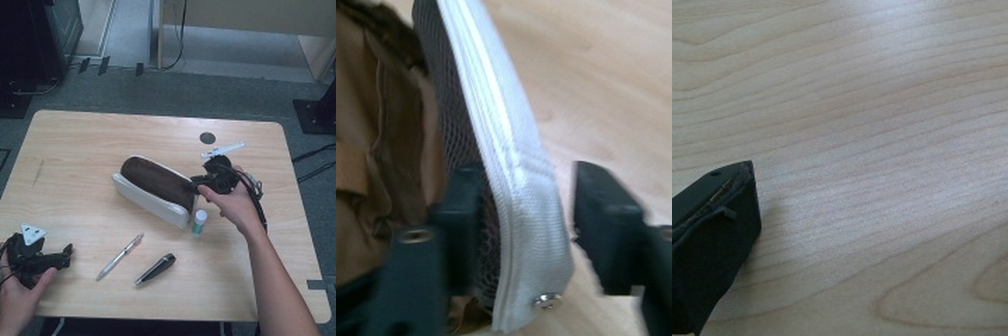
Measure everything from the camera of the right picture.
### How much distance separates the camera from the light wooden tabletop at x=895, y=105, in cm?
11.2 cm

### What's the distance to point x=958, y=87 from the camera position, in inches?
4.4 in

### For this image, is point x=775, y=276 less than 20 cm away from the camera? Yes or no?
Yes

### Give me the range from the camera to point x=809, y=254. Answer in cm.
9.4 cm

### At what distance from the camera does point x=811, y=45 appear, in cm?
12.9 cm

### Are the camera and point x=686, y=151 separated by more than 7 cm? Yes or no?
Yes

